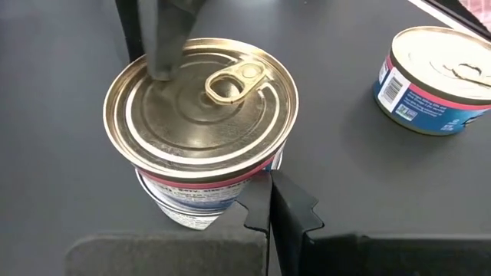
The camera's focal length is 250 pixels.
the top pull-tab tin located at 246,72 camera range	0.123 m
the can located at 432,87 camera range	0.165 m
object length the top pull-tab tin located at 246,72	0.031 m
